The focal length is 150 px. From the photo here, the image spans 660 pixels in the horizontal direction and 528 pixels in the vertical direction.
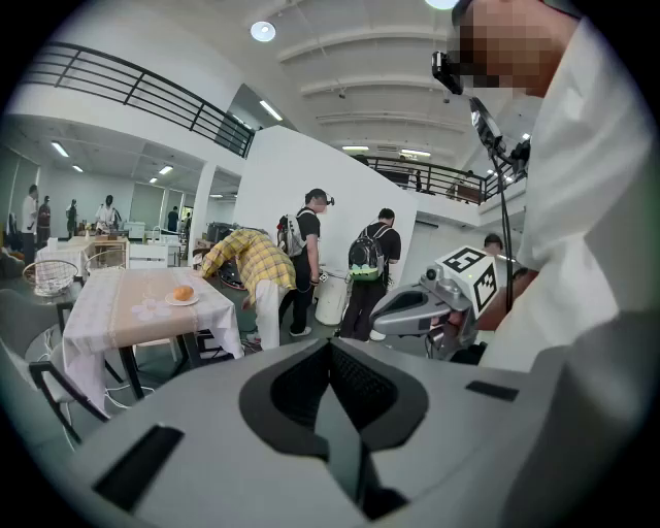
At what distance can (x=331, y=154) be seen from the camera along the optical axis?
8.029ft

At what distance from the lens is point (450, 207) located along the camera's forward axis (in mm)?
3020

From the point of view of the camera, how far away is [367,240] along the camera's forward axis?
1453mm

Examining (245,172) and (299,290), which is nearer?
(299,290)

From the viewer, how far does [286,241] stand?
142.4cm

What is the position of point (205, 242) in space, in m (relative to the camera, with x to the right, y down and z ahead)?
(-2.361, -0.395, 2.497)

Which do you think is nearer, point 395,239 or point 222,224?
point 395,239

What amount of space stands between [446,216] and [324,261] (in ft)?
10.086

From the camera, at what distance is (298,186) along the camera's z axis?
8.871ft

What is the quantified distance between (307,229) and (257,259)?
0.543 metres

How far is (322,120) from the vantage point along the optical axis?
4.944 m

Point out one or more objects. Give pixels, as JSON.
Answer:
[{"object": "food", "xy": [184, 293]}]

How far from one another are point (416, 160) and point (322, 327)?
692.7 centimetres

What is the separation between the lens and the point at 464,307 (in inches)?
6.08

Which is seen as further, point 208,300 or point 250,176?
point 250,176

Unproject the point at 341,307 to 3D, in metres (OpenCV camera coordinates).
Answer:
(0.171, 0.622, 2.125)

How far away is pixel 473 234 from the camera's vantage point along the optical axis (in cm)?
330.6

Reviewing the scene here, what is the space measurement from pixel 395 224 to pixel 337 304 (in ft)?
4.671
